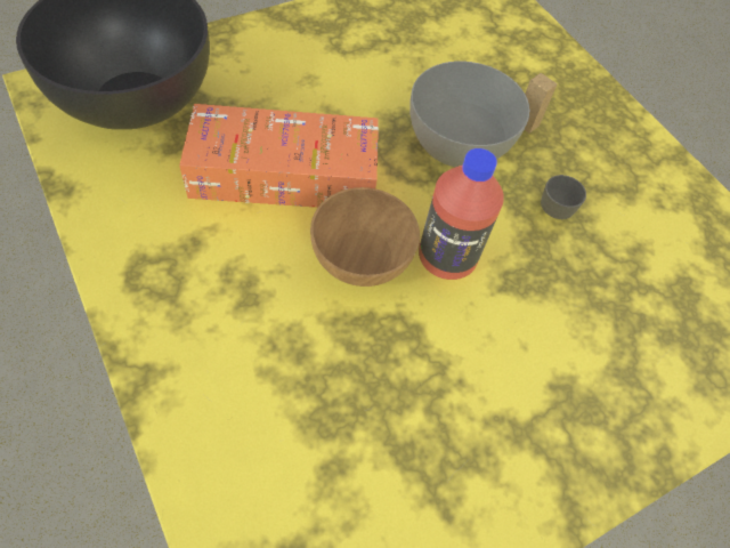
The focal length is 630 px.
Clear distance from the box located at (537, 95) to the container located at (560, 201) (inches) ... 4 inches
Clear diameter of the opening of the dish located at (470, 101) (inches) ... 6 inches
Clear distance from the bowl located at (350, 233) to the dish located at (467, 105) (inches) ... 4 inches
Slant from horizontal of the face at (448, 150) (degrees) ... 81°
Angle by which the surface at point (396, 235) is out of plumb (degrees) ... 41°
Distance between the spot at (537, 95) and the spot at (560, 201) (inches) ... 5 inches
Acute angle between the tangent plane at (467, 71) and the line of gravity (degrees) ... 6°
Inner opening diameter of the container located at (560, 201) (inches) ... 2 inches
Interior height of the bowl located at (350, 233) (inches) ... 2 inches
